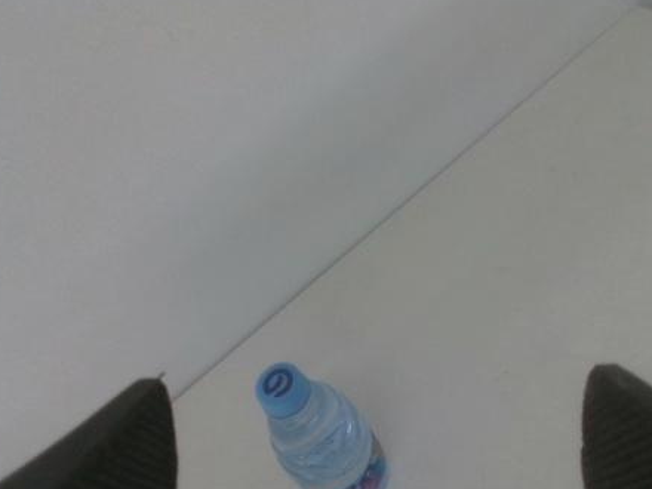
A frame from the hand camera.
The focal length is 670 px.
1. Could you estimate how far the bottle at pixel (317, 445) is from the camera?
A) 43.5 centimeters B) 28.6 centimeters
A
2. Give the depth of the spot at pixel (503, 254) relative to the camera.
A) 21.9 centimeters B) 37.1 centimeters C) 62.8 centimeters D) 12.9 centimeters
C
3. Depth of the spot at pixel (477, 150) from the viewer?
A) 20.5 centimeters B) 38.5 centimeters C) 72.3 centimeters D) 135.8 centimeters
C
4. Which is closer to the camera if you compare the spot at pixel (460, 165) and the spot at pixel (390, 362)?
A) the spot at pixel (460, 165) B) the spot at pixel (390, 362)
B
5. What is the distance between the camera and the spot at pixel (538, 62)?
A) 72.7 centimeters B) 34.3 centimeters
A
